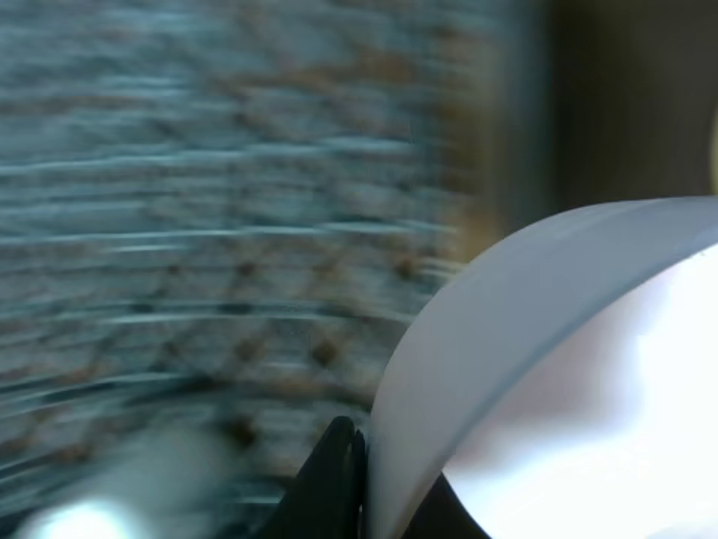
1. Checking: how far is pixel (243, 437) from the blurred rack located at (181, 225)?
about 148 mm
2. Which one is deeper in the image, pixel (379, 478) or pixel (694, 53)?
pixel (694, 53)
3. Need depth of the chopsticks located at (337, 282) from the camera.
no chopsticks in this image
